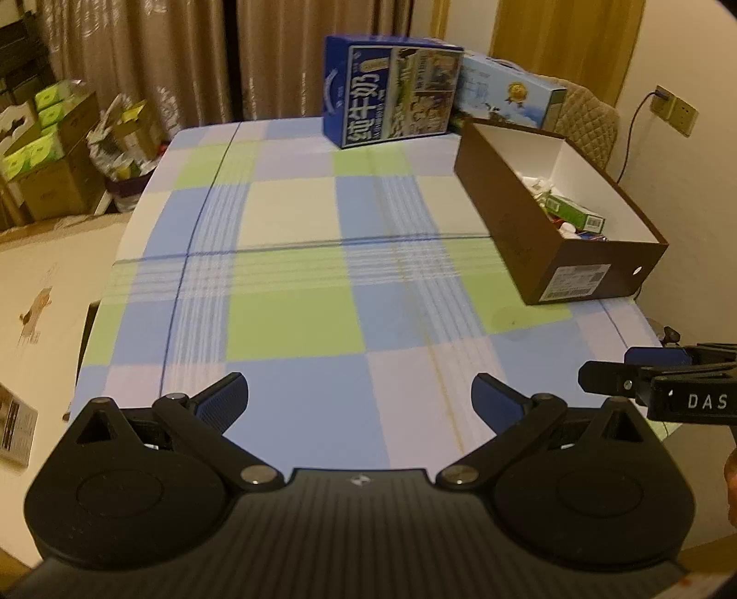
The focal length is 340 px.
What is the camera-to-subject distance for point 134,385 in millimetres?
300

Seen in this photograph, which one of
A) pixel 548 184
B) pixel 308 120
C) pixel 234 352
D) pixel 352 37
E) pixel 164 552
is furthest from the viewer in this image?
pixel 308 120

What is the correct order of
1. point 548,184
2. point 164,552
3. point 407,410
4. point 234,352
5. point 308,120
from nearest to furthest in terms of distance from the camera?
point 164,552
point 407,410
point 234,352
point 548,184
point 308,120

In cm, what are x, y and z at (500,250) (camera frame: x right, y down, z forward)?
(20.8, -6.4, 47.9)

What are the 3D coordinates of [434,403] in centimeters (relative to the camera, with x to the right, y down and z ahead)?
(7.3, 10.8, 32.4)

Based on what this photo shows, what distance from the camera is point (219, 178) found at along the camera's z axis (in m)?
0.56

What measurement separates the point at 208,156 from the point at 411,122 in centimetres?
43.0

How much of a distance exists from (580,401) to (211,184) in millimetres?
644

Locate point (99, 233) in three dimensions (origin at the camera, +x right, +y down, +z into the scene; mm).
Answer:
(-819, -190, 844)

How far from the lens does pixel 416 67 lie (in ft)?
1.87

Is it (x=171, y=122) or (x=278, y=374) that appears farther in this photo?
(x=171, y=122)

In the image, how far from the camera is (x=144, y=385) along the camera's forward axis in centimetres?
30.3

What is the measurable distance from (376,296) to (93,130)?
3.983 ft

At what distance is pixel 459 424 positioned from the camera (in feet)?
1.01

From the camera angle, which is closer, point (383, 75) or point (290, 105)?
point (383, 75)

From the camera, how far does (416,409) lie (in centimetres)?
31.9

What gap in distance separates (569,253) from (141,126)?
124.0 cm

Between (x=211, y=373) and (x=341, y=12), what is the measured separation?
1.60 meters

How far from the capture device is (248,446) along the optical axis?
27.9cm

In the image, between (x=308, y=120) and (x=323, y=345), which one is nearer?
(x=323, y=345)

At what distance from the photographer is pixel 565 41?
2.032ft

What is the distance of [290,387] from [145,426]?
25.4 centimetres

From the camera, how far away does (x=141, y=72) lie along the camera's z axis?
116.1cm
